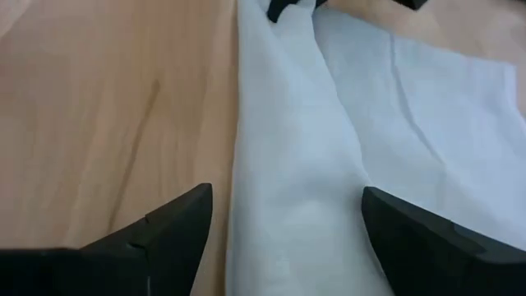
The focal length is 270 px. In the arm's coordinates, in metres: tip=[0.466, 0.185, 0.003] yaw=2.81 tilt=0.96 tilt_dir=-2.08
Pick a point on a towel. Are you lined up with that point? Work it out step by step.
Towel: at (312, 164)
Going straight down, the gripper lands at: (289, 196)
Offset right in the picture ~ 0.010 m
Offset up in the picture ~ 0.014 m
Picture right, in the arm's axes = (cos(yaw), sin(yaw)) = (cos(2.81), sin(2.81)) = (-0.946, 0.326)
Picture up, in the arm's axes = (-sin(yaw), cos(yaw)) = (-0.326, -0.946)
Move = offset right * picture right + offset up * picture up = 0.010 * (-0.946, 0.326) + 0.014 * (-0.326, -0.946) = (-0.014, -0.010) m
Target = tip + move = (0.466, 0.185) + (-0.014, -0.010) = (0.452, 0.175) m
Length of the move = sqrt((-0.014)**2 + (-0.010)**2) = 0.017 m
Lined up (within 0.02 m)? 0.017 < 0.02, so yes
